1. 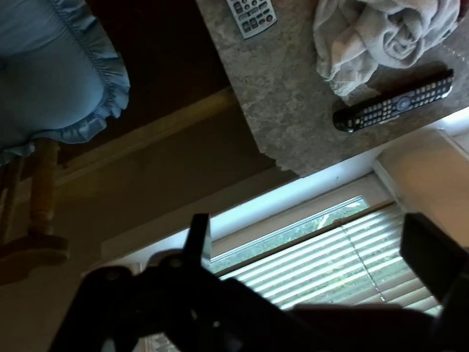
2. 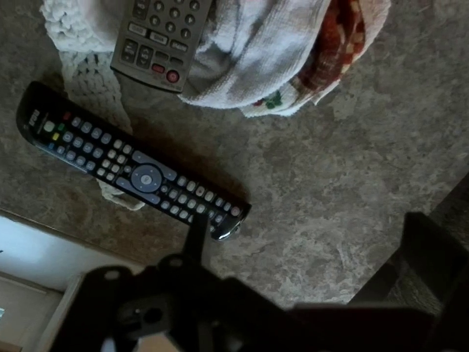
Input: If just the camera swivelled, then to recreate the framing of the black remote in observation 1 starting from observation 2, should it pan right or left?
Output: Left
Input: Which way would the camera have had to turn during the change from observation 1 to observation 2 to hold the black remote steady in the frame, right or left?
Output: Left
